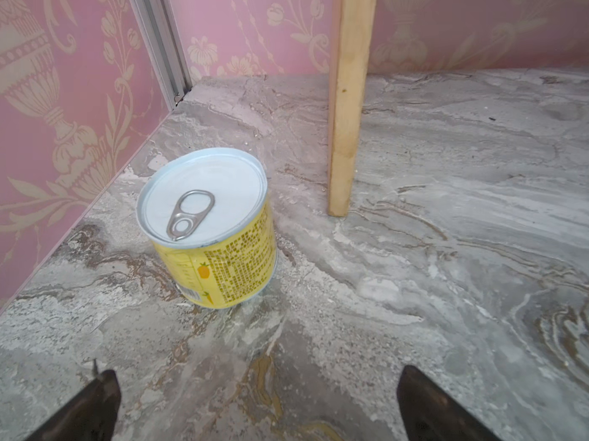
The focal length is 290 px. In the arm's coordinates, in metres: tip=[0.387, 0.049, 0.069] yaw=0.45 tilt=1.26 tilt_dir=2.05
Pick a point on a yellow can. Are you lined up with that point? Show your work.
Yellow can: pixel (208, 229)
Where the gripper would land if it went straight down: (272, 424)
Error right in the image ≈ -0.026 m
Error up in the image ≈ 0.066 m
Image right, in the arm's axes = (cos(yaw), sin(yaw)) = (cos(0.45), sin(0.45)) = (0.900, 0.435)
Image up, in the arm's axes = (-sin(yaw), cos(yaw)) = (-0.435, 0.900)
Move = error right · image right + error up · image up = -0.026 · (0.900, 0.435) + 0.066 · (-0.435, 0.900) = (-0.052, 0.048) m
Target = tip + move = (0.387, 0.049) + (-0.052, 0.048) = (0.335, 0.097) m
Length of the move = √((-0.052)² + 0.048²) = 0.071 m
Lined up (within 0.02 m)? 0.071 ≥ 0.02, so no
